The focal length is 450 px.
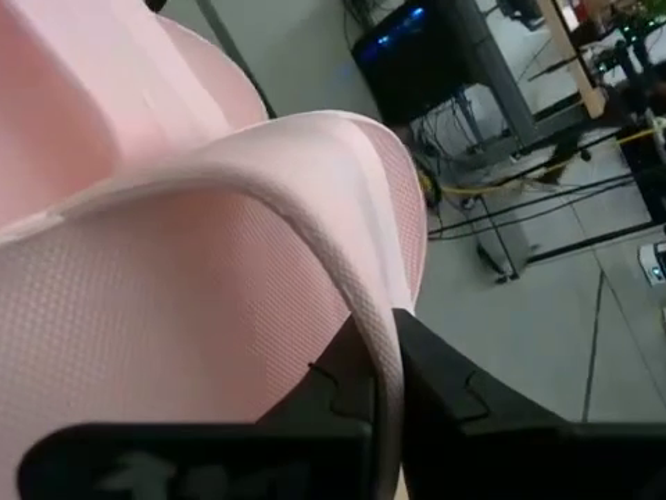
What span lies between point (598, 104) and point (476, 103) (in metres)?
0.591

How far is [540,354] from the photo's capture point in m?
2.724

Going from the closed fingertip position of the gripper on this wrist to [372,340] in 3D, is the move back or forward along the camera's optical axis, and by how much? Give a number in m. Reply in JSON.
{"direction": "back", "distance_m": 0.031}

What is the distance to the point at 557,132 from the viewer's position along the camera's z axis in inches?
85.83

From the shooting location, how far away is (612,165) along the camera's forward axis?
7.239 feet

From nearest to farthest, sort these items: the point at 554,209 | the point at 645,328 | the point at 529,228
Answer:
the point at 529,228
the point at 554,209
the point at 645,328

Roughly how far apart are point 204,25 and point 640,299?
208.55 inches

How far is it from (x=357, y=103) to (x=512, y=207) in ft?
4.110

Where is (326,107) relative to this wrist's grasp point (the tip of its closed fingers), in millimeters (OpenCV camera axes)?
(-38, -634, 1841)

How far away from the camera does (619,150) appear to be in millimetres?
2115

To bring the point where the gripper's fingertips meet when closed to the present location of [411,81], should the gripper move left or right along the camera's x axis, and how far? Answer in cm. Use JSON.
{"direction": "right", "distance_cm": 36.8}

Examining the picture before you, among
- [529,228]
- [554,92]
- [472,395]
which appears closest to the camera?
[472,395]

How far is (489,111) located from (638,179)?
31.29 inches

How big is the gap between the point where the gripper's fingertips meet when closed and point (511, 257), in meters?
2.630

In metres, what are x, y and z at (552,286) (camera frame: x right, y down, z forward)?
(1.595, 0.268, 3.237)

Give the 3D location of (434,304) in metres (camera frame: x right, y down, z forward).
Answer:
(0.469, 0.253, 2.065)

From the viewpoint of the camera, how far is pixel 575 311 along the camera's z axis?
3406 millimetres

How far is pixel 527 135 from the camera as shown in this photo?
2213mm

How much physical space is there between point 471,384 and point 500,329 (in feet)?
8.483

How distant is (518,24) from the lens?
2.392m

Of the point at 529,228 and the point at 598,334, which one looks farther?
the point at 598,334

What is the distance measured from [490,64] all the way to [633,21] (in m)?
0.686

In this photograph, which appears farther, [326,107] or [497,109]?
[497,109]

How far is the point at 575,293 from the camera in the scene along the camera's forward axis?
11.644 feet

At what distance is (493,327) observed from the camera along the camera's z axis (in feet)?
7.921

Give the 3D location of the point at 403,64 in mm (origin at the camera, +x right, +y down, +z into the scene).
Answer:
(339, -895, 2171)

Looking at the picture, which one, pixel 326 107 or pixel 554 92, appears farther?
pixel 554 92
